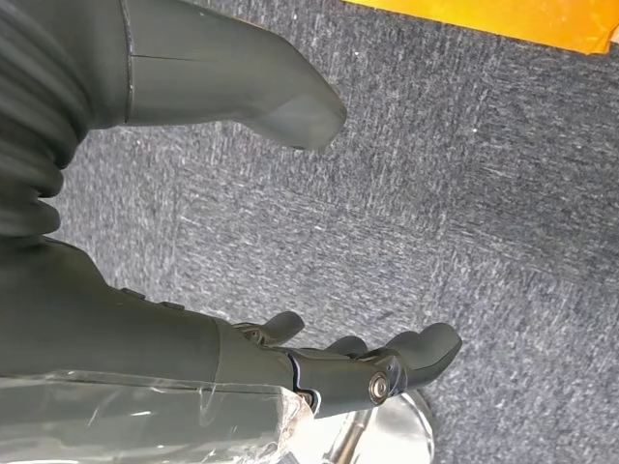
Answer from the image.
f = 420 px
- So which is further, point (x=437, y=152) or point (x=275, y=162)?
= point (x=275, y=162)
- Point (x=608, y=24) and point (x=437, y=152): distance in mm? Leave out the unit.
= 244
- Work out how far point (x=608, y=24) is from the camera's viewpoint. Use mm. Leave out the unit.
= 456
